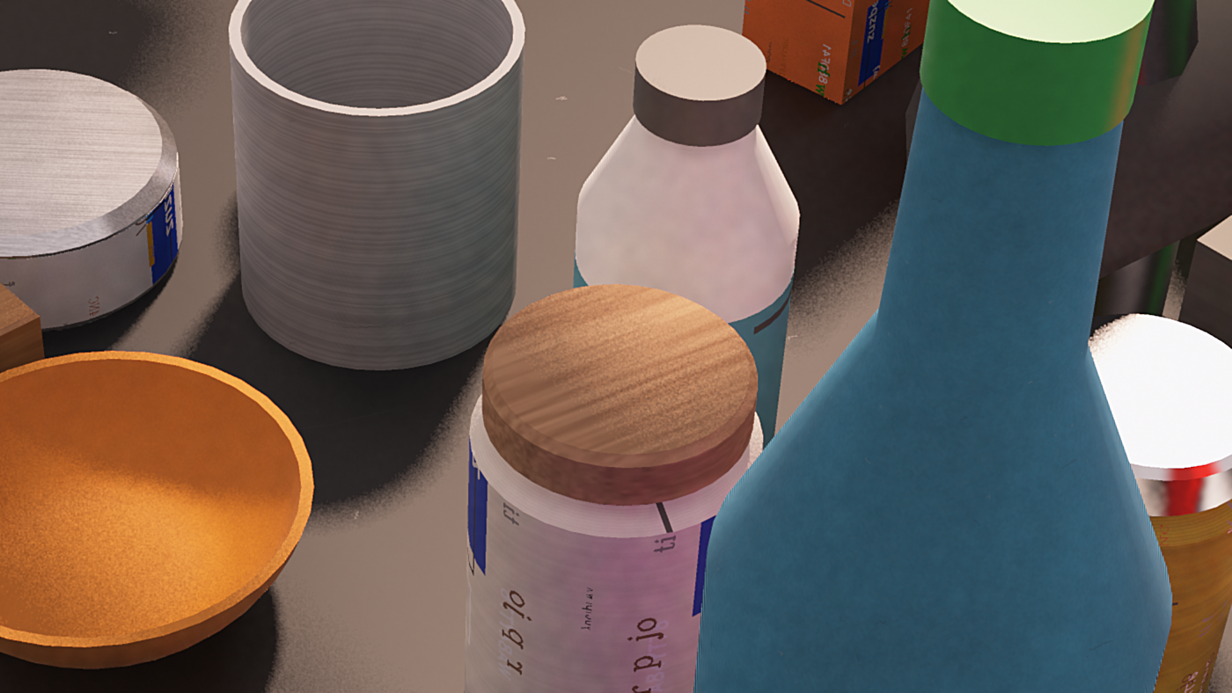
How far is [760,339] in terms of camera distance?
668 mm

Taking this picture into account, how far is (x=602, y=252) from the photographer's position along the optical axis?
0.653 meters

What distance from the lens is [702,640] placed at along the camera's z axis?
1.507 ft

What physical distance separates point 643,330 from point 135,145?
0.225m

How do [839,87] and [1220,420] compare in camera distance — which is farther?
[839,87]

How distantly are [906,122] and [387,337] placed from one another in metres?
0.162

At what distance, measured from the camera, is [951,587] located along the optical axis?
0.417 metres

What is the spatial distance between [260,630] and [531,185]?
0.642 feet

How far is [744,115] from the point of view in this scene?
24.97 inches

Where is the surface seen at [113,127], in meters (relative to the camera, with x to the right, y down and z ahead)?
(-0.142, -0.062, 0.785)

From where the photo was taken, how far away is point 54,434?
71.7 centimetres

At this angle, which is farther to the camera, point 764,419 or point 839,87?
point 839,87

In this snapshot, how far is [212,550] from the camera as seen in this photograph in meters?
0.704

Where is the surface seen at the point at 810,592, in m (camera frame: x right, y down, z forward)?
(0.030, 0.038, 0.428)

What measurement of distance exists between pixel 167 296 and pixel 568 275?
11.4 centimetres

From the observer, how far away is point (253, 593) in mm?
657

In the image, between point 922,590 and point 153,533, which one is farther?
point 153,533
